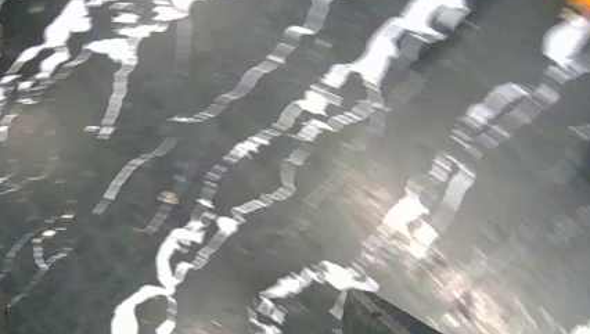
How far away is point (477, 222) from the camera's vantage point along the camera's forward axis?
0.268m

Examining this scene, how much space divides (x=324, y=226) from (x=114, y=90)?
0.128 metres

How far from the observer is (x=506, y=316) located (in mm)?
258

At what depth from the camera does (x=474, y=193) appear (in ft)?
0.889

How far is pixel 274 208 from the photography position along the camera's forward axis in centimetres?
28.0

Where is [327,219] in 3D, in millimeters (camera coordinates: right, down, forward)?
(14, 24, 276)

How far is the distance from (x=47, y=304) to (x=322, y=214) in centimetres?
14.3

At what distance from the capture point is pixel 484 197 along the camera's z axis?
0.885 ft

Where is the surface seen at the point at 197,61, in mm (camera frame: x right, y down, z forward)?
(-49, -52, 301)

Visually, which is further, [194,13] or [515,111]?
[194,13]

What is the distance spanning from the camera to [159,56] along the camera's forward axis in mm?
305

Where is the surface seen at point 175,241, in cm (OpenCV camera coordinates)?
(-5.8, 3.6, 28.2)

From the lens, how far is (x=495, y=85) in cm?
28.0

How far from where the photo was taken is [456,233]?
26.8cm

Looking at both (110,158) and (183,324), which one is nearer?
(183,324)

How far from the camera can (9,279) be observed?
0.288 m

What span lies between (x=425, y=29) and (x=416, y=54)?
0.012 metres

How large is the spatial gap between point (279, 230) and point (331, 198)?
0.091 ft

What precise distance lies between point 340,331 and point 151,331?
8.8 cm

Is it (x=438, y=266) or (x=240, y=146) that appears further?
(x=240, y=146)

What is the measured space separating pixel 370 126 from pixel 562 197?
8.4 centimetres
